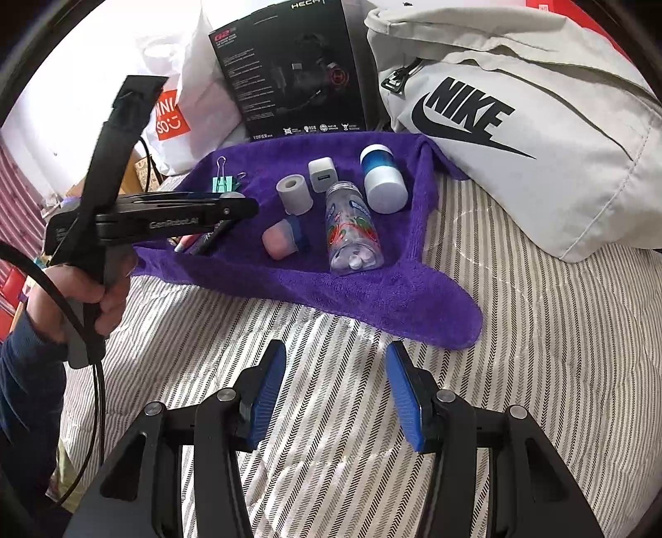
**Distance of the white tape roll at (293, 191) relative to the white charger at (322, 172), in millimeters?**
~41 mm

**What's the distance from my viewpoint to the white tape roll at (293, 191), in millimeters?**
~223 mm

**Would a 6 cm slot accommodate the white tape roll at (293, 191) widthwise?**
yes

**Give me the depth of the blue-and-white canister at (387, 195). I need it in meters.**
~0.202 m

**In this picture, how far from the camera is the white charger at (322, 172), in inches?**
~9.4 in

